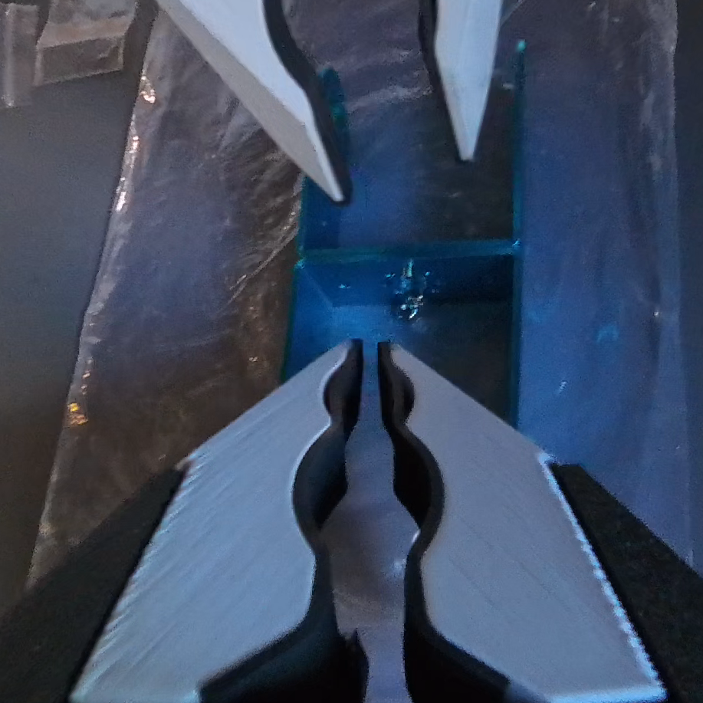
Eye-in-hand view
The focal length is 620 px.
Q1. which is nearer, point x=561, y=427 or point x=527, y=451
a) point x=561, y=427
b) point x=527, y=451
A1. b

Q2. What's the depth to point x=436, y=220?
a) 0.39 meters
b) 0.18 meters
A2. b

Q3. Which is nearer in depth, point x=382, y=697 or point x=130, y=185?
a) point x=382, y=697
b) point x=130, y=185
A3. a

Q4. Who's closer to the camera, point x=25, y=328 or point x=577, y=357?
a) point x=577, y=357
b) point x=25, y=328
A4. a

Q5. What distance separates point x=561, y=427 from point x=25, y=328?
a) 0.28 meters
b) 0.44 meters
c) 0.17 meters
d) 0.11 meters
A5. c

